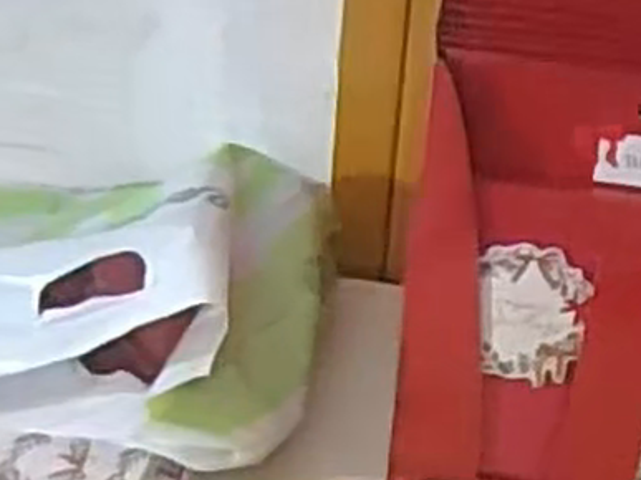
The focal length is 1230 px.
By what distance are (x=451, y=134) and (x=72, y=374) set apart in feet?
0.778

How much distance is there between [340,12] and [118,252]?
252 millimetres

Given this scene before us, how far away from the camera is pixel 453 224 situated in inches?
21.23

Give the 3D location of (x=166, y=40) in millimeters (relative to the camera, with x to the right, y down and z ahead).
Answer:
(-99, -128, 810)

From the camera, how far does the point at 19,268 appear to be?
2.125ft

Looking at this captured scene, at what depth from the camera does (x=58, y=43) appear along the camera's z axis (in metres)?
0.825

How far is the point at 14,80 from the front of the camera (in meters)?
0.846

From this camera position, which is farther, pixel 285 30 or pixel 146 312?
pixel 285 30

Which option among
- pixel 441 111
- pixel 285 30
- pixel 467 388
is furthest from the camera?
pixel 285 30

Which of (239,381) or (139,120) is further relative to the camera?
(139,120)

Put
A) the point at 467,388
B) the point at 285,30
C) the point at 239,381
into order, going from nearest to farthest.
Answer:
the point at 467,388 → the point at 239,381 → the point at 285,30

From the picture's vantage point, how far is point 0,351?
0.563 meters

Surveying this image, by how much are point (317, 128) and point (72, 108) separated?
0.547 feet

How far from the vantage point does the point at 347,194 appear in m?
0.800

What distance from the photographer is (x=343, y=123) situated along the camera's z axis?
787 millimetres

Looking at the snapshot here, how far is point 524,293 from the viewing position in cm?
54.6

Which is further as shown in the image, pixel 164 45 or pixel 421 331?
pixel 164 45

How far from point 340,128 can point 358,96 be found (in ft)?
0.084

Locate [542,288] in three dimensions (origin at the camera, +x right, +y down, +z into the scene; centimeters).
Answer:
(9.9, 2.2, 54.5)

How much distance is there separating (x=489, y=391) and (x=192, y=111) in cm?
33.0

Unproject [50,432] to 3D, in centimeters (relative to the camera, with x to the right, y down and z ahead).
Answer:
(-13.1, 9.4, 61.3)

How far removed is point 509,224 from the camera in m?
0.533

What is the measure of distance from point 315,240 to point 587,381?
0.207m
